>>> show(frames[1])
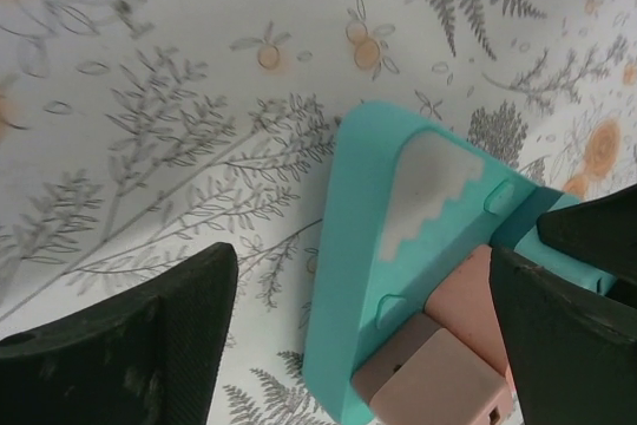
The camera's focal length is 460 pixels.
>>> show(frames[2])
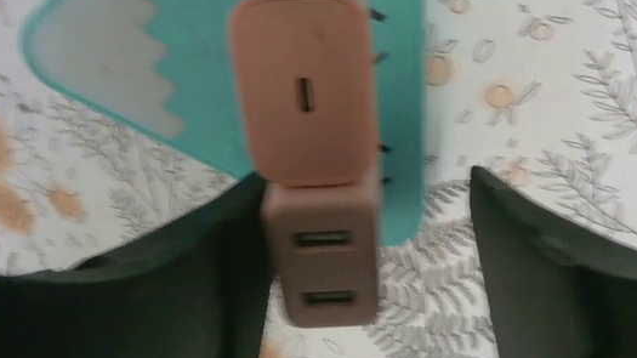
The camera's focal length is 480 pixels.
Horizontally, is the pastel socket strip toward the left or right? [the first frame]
right
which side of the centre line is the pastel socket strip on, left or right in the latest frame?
left
